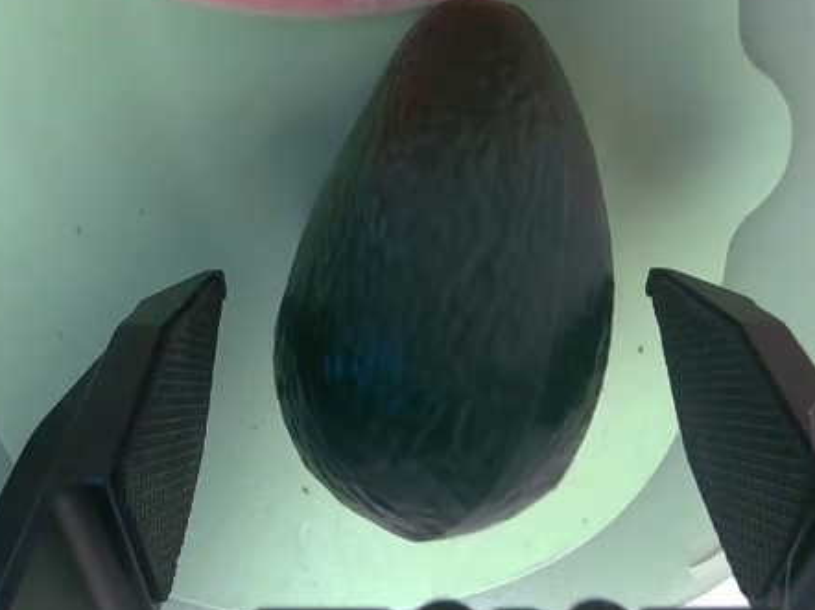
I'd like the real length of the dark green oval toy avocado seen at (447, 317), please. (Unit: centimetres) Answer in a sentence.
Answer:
At full length, the dark green oval toy avocado seen at (447, 317) measures close to 8.0 centimetres.
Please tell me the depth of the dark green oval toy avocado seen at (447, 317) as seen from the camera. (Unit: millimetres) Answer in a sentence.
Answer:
The dark green oval toy avocado seen at (447, 317) lies at roughly 98 millimetres from the camera.
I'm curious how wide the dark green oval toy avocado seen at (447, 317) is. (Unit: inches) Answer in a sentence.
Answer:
The dark green oval toy avocado seen at (447, 317) has a width of 1.9 inches.
